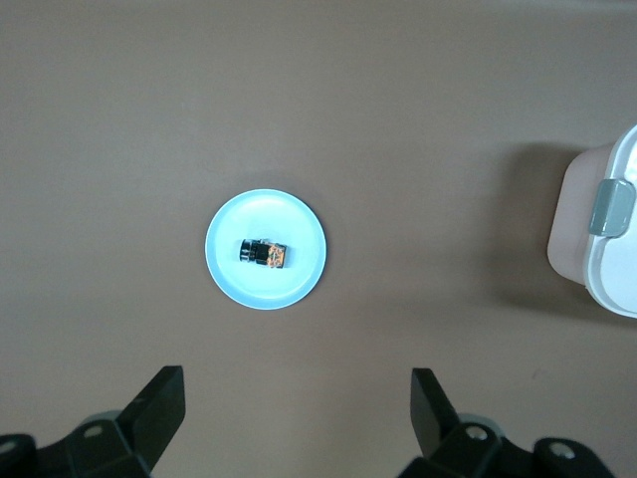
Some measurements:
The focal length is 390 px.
Depth to the surface at 525,212, please.
1) 11 inches 2) 23 inches
-> 2
What's the distance from my viewpoint to the surface at 343,451?
1) 25 inches 2) 14 inches
-> 1
Checking: how far is the surface at 144,113 from my camera right now?
1) 70 inches 2) 40 inches 3) 23 inches
-> 3
Compute the depth of the surface at 499,275 in camera coordinates.
1) 24 inches 2) 51 inches 3) 35 inches
-> 1
How far is the surface at 188,147 away from the surface at 144,113?
1) 6 inches 2) 3 inches 3) 1 inch 4) 2 inches
-> 2
Camera-to-surface at 389,74 range?
1) 48 inches 2) 23 inches
-> 2
